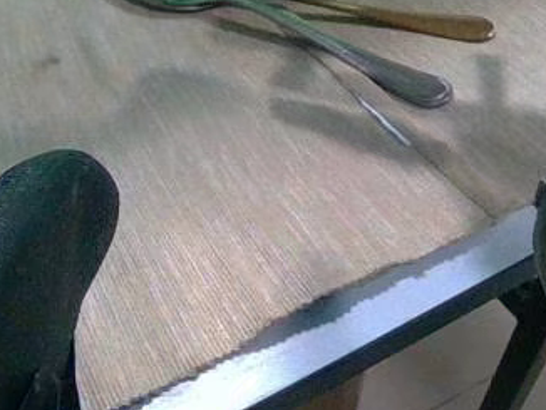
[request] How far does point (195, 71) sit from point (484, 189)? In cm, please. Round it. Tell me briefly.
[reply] 14 centimetres
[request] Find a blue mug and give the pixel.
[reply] I'd need a view that shows the blue mug, and this one doesn't.
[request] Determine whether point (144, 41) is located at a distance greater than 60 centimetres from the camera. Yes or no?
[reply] No
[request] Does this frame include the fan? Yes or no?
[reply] No
